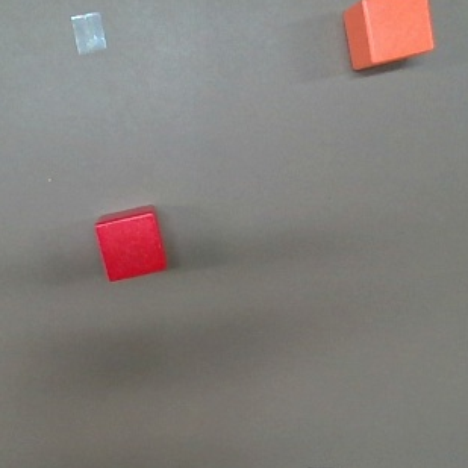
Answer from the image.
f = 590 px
Q: distance from camera to the red block?
(A) 236 millimeters
(B) 117 millimeters
(C) 477 millimeters
A: (C) 477 millimeters
Q: For my lab report, what is the width of the red block?
(A) 53 millimeters
(B) 37 millimeters
A: (A) 53 millimeters
